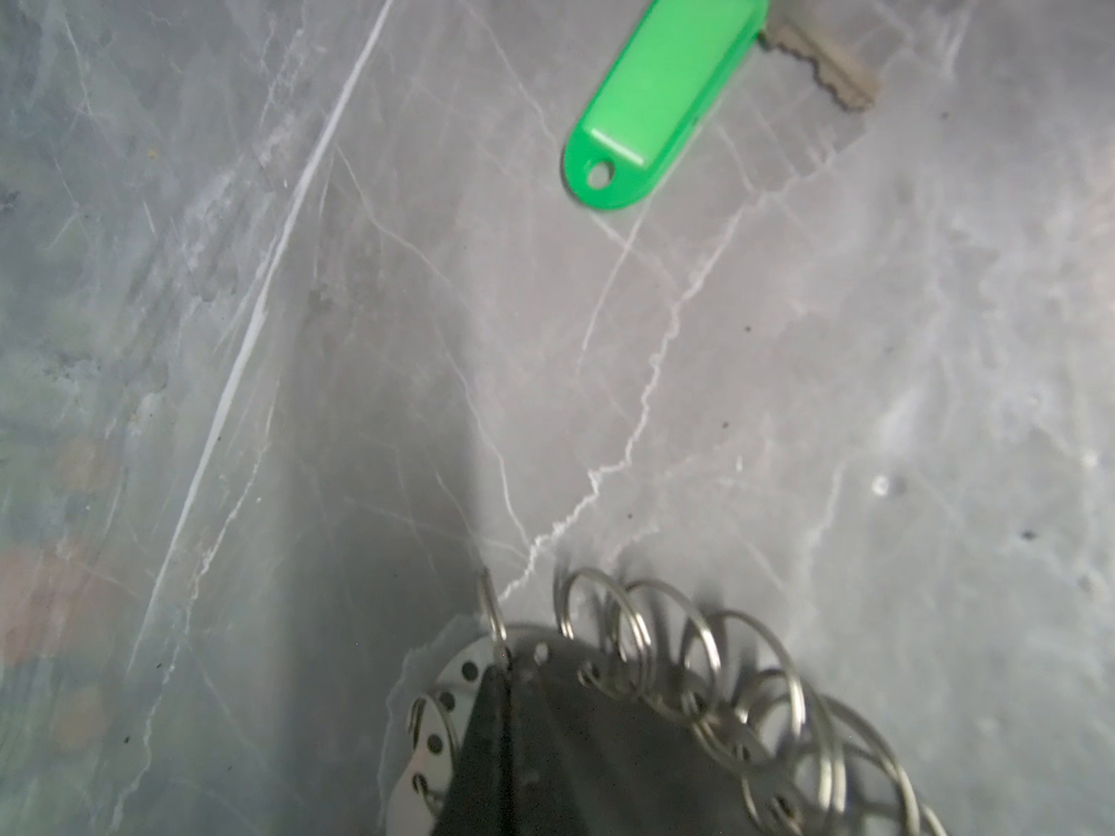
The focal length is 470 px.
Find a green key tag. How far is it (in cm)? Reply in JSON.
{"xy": [691, 39], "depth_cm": 9.1}
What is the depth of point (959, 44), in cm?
7.6
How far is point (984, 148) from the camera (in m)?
0.075
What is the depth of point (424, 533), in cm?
11.3
